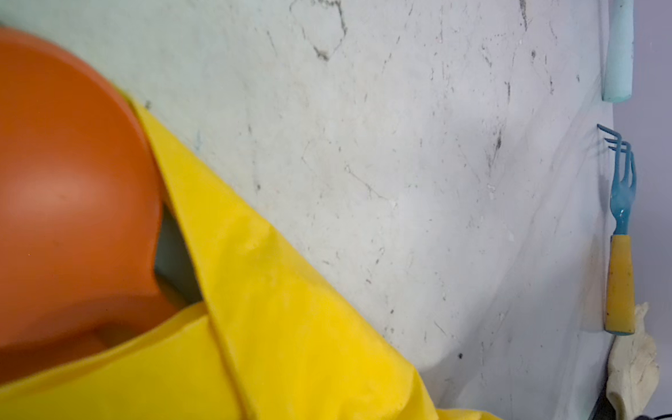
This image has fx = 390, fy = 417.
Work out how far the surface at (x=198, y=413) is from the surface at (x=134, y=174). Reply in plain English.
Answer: Approximately 1.7 inches.
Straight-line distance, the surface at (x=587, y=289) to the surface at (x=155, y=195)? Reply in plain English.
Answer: approx 16.7 inches
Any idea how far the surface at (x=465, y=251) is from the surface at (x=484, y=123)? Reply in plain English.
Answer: Straight line: 2.7 inches.
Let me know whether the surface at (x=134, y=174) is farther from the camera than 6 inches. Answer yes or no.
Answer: No
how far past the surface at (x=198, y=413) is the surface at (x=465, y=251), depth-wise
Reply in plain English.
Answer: 4.9 inches farther.
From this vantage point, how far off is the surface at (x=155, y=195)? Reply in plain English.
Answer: Maybe 2.9 inches.
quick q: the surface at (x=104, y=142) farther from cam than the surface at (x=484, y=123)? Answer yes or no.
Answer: No
